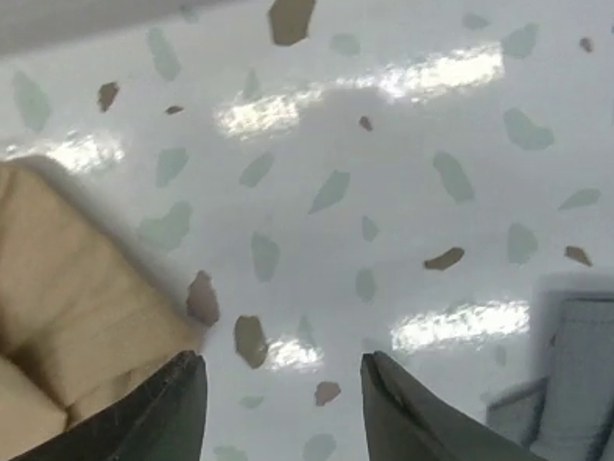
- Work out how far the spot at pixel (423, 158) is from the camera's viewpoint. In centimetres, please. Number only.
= 21.0
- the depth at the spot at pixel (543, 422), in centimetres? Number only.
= 21.0
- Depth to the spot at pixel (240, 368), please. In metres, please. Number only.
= 0.225
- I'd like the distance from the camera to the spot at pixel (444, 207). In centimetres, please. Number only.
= 21.2
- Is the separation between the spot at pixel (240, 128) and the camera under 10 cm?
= no
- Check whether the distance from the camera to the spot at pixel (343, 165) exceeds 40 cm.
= no
